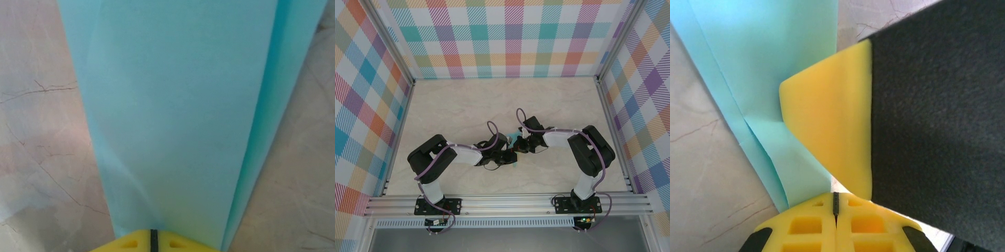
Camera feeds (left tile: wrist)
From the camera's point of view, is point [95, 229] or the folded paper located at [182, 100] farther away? The more distant is point [95, 229].
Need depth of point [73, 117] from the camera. Roughly 10.2cm.
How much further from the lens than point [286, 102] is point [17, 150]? Something like 7.8cm.
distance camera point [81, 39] Somewhere near 8.9cm.
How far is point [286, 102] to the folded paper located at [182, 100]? roughly 2.5cm
